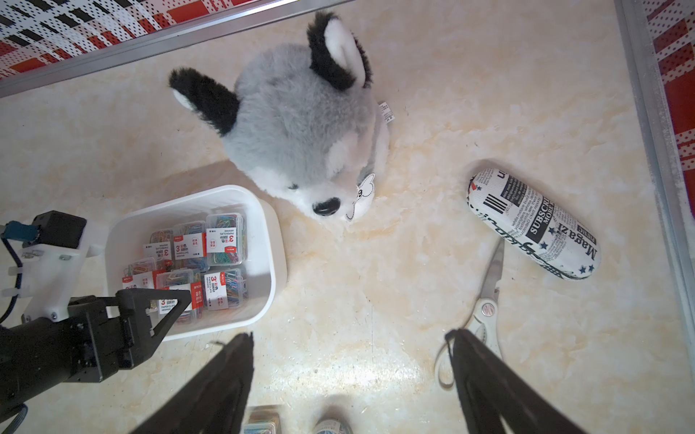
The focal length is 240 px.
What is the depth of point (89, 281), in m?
0.414
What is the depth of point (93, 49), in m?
0.461
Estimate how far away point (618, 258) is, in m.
0.296
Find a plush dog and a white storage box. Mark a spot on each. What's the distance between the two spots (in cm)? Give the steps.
Plush dog: at (298, 122), depth ≈ 14.3 cm
White storage box: at (124, 237), depth ≈ 35.0 cm
Difference across the image ≈ 30.7 cm
Depth difference = 35.0 - 14.3 = 20.7 cm
Total distance = √(difference across the image² + depth difference²) = √(30.7² + 20.7²) = 37.0 cm
